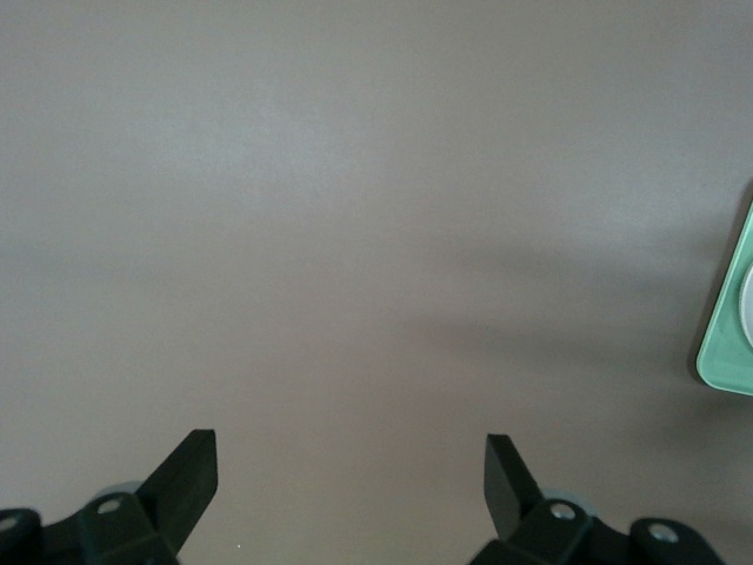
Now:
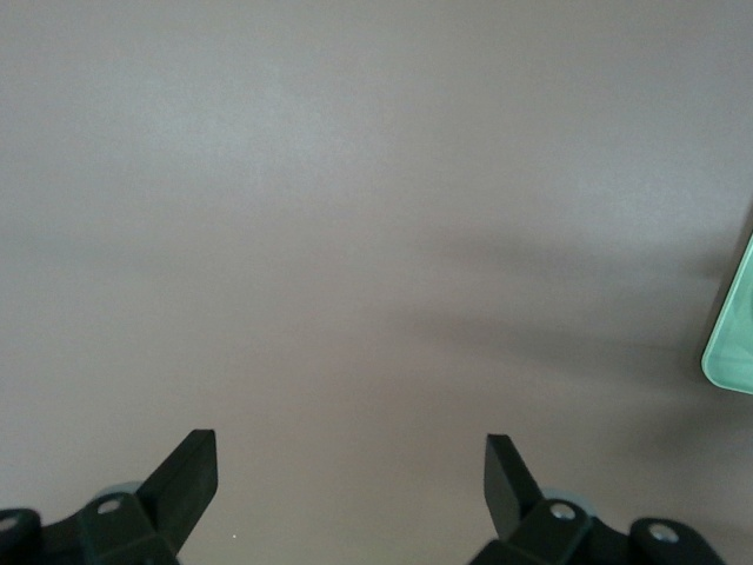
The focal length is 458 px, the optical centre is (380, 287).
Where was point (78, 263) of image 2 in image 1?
[84, 280]
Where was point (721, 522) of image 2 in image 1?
[723, 522]
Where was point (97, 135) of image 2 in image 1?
[101, 157]
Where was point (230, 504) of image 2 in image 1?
[235, 513]
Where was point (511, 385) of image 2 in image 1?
[508, 390]
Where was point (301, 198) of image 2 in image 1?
[298, 212]
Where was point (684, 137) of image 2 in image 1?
[668, 143]
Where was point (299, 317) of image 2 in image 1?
[298, 327]
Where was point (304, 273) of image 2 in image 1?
[302, 285]
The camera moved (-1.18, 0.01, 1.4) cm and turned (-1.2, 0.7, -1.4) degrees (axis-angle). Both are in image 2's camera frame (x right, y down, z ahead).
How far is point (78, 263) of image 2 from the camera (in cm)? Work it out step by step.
Same point in image 1: (84, 280)
Lens distortion: small
With the camera's turn undone = (84, 280) rotated by (1.2, -0.7, 1.4) degrees = (76, 263)
Disparity in x = 76 − 78 = -2 px, too small to triangulate
Depth ≈ 55.2 cm
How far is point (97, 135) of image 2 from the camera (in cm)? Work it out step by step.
Same point in image 1: (101, 157)
Lens distortion: small
With the camera's turn undone = (101, 157) rotated by (1.2, -0.7, 1.4) degrees = (95, 139)
Disparity in y = 139 − 135 = 4 px, too small to triangulate
Depth ≈ 52.0 cm
